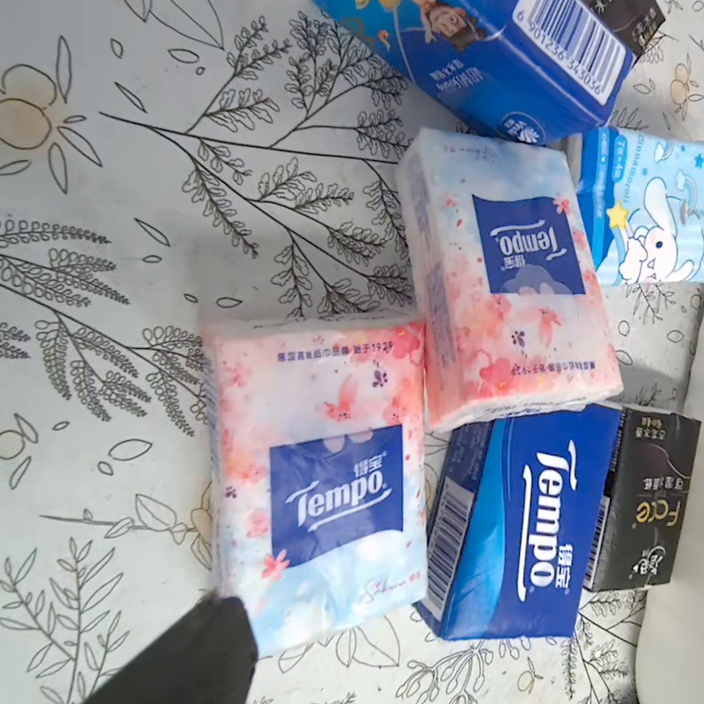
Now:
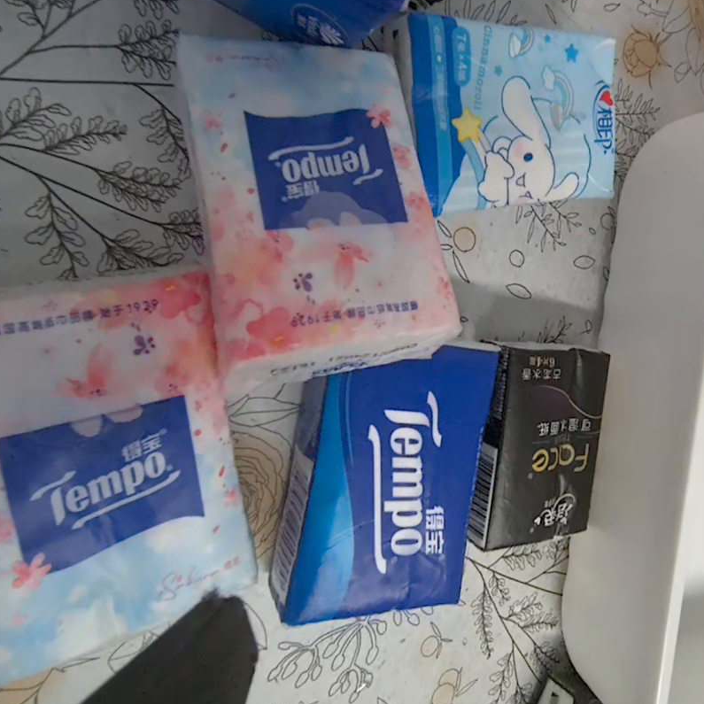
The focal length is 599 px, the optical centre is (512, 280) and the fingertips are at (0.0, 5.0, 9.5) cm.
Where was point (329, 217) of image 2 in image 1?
[533, 286]
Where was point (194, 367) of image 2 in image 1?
[411, 402]
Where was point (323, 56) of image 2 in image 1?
[520, 151]
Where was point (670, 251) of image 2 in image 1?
out of view
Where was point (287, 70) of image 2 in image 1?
[498, 162]
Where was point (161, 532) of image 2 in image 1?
[370, 542]
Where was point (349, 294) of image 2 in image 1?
[549, 351]
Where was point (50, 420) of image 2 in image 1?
[309, 435]
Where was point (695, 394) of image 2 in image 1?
out of view
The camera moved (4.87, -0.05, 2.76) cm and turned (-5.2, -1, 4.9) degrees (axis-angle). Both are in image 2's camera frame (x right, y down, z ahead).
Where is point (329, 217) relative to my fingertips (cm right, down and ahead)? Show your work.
In image 1: (533, 286)
Lens distortion: small
Corrected for the turn = (533, 286) rotated by (5.2, 1, -4.9) degrees = (542, 229)
Disparity in x = 542 − 329 = 213 px
Pixels from centre = 542 − 512 = 30 px
Depth = (focal length × move right − pixels from centre × move ahead) / disparity = (599 × 4.87 − 30 × 2.76) / 213 = (2917.13 − 82.8) / 213 = 2834.33 / 213 = 13.3 cm
Right of the camera = (x − centre x) × depth / focal length = (329 − 512) × 13.3 / 599 = -4.1 cm
Down from the camera = (y − centre y) × depth / focal length = (217 − 280) × 13.3 / 599 = -1.4 cm
From the fingertips = (right, down, depth) − fingertips = (-4.1, -1.4, 13.3) − (0.0, 5.0, 9.5) = (-4.1, -6.4, 3.8) cm
Between the fingers? no
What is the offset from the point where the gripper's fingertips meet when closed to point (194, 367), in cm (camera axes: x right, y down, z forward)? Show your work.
In image 1: (411, 402)
Lens distortion: small
Corrected for the turn = (411, 402) rotated by (5.2, 1, -4.9) degrees = (431, 354)
Disparity in x = 431 − 194 = 237 px
Pixels from centre = 431 − 512 = -81 px
Depth = (focal length × move right − pixels from centre × move ahead) / disparity = (599 × 4.87 − (-81) × 2.76) / 237 = (2917.13 − (-223.56)) / 237 = 3140.69 / 237 = 13.3 cm
Right of the camera = (x − centre x) × depth / focal length = (194 − 512) × 13.3 / 599 = -7.1 cm
Down from the camera = (y − centre y) × depth / focal length = (367 − 280) × 13.3 / 599 = 1.9 cm
From the fingertips = (right, down, depth) − fingertips = (-7.1, 1.9, 13.3) − (0.0, 5.0, 9.5) = (-7.1, -3.1, 3.8) cm
Between the fingers? no
